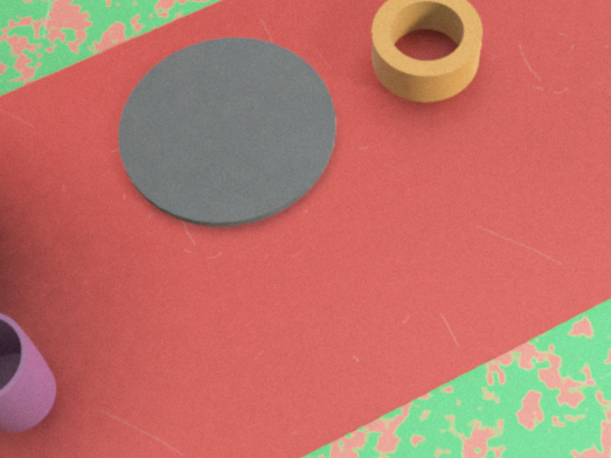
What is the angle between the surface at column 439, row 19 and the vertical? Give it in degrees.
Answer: roughly 0°
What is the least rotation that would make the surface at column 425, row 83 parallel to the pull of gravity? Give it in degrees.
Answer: roughly 0°
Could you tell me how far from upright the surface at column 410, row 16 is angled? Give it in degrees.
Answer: roughly 0°
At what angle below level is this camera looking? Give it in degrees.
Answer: roughly 62°
